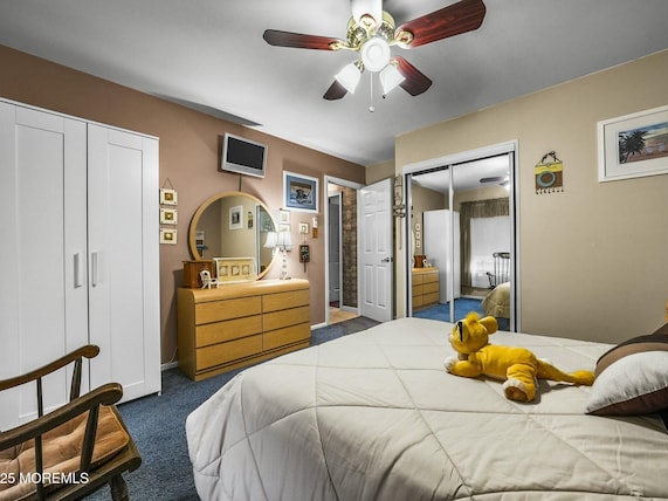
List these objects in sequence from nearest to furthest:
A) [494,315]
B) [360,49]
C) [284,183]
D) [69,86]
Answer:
[360,49] → [69,86] → [494,315] → [284,183]

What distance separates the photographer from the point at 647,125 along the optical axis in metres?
2.21

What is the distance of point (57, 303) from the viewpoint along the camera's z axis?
2.04 meters

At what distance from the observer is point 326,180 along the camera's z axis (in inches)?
179

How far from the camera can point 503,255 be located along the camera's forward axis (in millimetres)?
3067

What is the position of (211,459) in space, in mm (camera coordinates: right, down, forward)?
(-515, 883, 1276)

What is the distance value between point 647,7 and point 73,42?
3.77 m

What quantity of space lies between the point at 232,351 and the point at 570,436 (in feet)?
8.81

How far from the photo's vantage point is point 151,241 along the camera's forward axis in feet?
8.02

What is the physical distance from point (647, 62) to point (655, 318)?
200cm

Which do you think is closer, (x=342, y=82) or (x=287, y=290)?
(x=342, y=82)

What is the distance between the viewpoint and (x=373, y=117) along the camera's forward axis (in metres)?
3.32

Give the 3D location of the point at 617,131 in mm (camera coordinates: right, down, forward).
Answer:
(2348, -984, 2345)

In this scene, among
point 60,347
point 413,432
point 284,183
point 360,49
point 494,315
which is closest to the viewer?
point 413,432

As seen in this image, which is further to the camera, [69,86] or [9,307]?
[69,86]

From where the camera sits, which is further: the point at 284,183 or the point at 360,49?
the point at 284,183

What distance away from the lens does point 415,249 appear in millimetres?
3871

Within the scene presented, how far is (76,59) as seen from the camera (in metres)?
2.36

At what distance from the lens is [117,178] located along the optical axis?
7.46ft

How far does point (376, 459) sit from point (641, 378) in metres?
0.82

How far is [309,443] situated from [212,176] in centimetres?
303

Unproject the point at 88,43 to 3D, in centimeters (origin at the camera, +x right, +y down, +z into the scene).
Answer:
(-173, -146, 217)

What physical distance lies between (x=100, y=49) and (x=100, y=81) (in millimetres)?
468
